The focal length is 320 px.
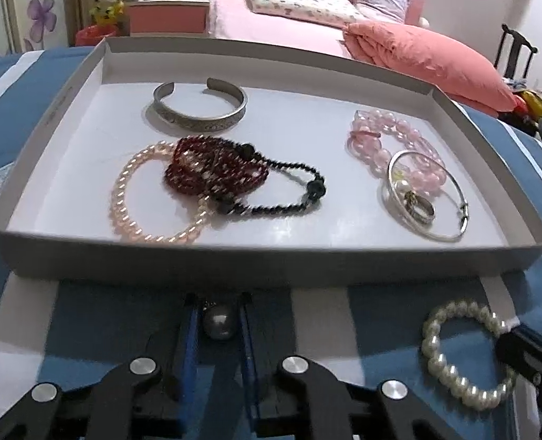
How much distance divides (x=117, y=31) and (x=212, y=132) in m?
1.849

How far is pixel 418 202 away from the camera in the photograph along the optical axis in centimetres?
19.8

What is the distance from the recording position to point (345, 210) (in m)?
0.180

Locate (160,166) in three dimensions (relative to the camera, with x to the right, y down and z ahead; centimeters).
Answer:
(-6.0, -3.0, 17.1)

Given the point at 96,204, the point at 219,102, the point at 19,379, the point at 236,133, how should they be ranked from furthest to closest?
the point at 219,102 → the point at 236,133 → the point at 96,204 → the point at 19,379

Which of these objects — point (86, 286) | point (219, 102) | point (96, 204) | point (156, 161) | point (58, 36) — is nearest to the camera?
point (86, 286)

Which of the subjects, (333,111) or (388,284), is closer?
(388,284)

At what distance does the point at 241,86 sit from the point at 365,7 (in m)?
2.007

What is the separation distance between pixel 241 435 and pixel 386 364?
69 millimetres

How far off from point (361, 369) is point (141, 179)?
0.466ft

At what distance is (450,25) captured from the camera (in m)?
1.974

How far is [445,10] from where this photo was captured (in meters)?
1.879

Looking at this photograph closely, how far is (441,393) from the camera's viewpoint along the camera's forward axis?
12.2cm

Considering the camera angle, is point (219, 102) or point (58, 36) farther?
point (58, 36)

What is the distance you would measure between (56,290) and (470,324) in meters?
0.209

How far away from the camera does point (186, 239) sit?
140mm

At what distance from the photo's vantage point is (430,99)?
29.6 centimetres

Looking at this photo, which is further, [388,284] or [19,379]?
[388,284]

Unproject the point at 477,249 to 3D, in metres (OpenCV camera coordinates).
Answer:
(0.103, 0.014, 0.136)

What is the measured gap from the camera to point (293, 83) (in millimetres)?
264

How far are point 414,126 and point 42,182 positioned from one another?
30.0cm

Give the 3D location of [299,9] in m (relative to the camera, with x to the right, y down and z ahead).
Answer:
(0.190, -1.095, 1.439)

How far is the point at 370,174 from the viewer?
0.681 ft
